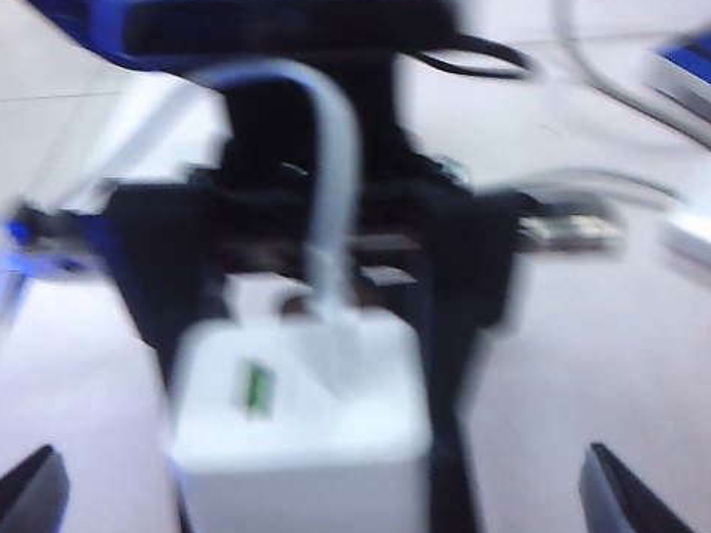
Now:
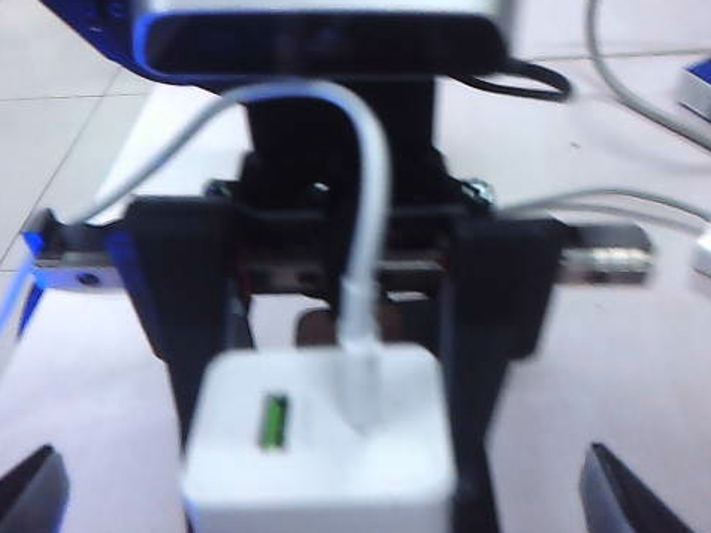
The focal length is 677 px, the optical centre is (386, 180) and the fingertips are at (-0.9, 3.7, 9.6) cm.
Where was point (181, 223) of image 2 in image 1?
[157, 205]
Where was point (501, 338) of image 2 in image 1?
[469, 306]
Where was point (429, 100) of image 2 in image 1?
[388, 77]
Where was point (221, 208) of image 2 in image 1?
[197, 190]
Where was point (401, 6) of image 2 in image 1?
out of view
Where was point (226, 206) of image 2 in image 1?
[201, 188]
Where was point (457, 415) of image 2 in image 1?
[433, 382]
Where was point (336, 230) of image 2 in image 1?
[303, 203]
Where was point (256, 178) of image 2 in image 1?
[233, 163]
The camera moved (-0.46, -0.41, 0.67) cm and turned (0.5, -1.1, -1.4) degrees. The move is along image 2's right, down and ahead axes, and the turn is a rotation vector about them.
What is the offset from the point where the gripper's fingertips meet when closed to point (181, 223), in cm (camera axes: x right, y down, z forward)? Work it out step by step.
In image 1: (157, 205)
Lens distortion: small
With the camera's turn undone = (157, 205) rotated by (-0.5, 1.1, 1.4) degrees = (171, 205)
Parallax in y = 205 - 223 = -18 px
Pixels from centre = 205 - 180 = 25 px
Depth = (focal length * move down - pixels from centre * move ahead) / parallax = (677 * (-0.41) - 25 * 0.67) / (-18) = (-277.57 - 16.75) / (-18) = -294.32 / (-18) = 16.4 cm
Right of the camera = (x - centre x) * depth / focal length = (181 - 386) * 16.4 / 677 = -5.0 cm
Down from the camera = (y - centre y) * depth / focal length = (223 - 180) * 16.4 / 677 = 1.0 cm
From the fingertips = (right, down, depth) - fingertips = (-5.0, 1.0, 16.4) - (-0.9, 3.7, 9.6) = (-4.1, -2.7, 6.8) cm
Would the fingertips close on that exact spot? no
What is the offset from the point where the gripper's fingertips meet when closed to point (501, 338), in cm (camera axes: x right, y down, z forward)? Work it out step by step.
In image 1: (469, 306)
Lens distortion: small
With the camera's turn undone = (469, 306) rotated by (-0.5, 1.1, 1.4) degrees = (479, 315)
Parallax in y = 315 - 338 = -23 px
Pixels from centre = 315 - 180 = 135 px
Depth = (focal length * move down - pixels from centre * move ahead) / parallax = (677 * (-0.41) - 135 * 0.67) / (-23) = (-277.57 - 90.45) / (-23) = -368.02 / (-23) = 16.0 cm
Right of the camera = (x - centre x) * depth / focal length = (501 - 386) * 16.0 / 677 = 2.7 cm
Down from the camera = (y - centre y) * depth / focal length = (338 - 180) * 16.0 / 677 = 3.7 cm
From the fingertips = (right, down, depth) - fingertips = (2.7, 3.7, 16.0) - (-0.9, 3.7, 9.6) = (3.6, 0.0, 6.4) cm
Would the fingertips close on that exact spot? no
